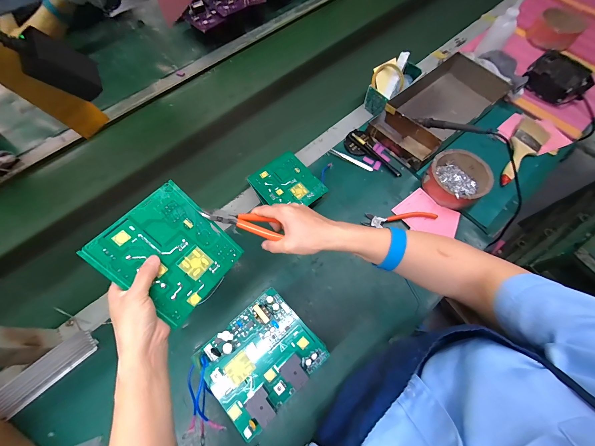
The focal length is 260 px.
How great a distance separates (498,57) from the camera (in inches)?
25.31

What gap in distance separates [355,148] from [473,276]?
415mm

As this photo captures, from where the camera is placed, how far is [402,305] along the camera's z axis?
1.596 feet

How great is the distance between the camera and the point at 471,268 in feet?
0.965

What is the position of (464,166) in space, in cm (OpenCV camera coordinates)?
(37.5, -12.7, 59.0)

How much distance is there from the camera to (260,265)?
51.7 centimetres

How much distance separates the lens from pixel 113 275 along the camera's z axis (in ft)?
0.926

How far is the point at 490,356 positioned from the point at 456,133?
51.8 centimetres

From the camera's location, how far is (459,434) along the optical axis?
0.174 m

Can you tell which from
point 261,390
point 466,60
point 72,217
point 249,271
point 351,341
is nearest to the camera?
point 261,390

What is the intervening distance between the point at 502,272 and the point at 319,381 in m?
0.316

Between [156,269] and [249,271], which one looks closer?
[156,269]

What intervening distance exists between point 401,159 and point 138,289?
567 millimetres

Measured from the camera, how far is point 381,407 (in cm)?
23.0

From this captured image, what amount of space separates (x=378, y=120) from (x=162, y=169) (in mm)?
542

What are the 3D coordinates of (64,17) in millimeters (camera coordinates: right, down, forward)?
(-632, -558, 714)

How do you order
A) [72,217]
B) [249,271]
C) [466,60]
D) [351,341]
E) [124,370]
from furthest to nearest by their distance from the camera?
1. [466,60]
2. [72,217]
3. [249,271]
4. [351,341]
5. [124,370]

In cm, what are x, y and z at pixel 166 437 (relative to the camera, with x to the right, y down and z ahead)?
(-13.1, 21.6, 26.4)

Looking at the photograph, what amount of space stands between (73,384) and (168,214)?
1.249 ft

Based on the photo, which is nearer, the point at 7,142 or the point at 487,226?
the point at 487,226

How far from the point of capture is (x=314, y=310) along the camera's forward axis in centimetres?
49.3

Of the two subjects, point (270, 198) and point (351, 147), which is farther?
point (351, 147)

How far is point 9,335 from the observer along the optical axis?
0.390 meters
